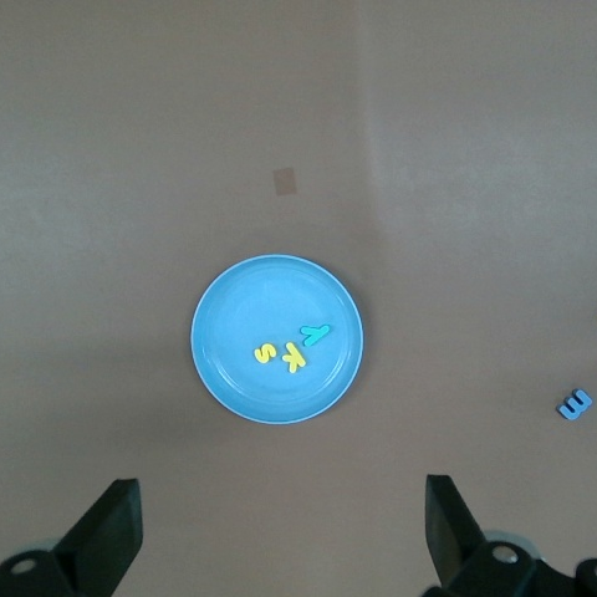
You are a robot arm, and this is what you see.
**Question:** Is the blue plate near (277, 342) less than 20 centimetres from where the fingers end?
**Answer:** No

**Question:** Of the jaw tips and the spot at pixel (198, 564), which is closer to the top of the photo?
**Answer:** The jaw tips

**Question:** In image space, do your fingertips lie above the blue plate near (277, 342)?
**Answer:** No

